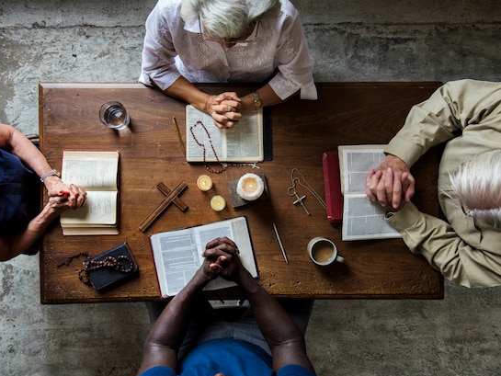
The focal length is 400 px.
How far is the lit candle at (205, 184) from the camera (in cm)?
170.8
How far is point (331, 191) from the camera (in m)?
1.715
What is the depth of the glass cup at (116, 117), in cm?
172.1
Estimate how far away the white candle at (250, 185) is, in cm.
165.3
